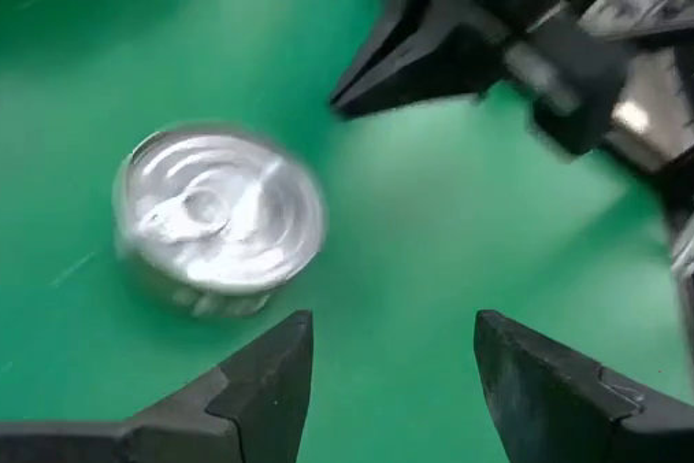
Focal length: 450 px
open gripper how much for the can at pixel (218, 218) (cm)? A rough figure will do.

8

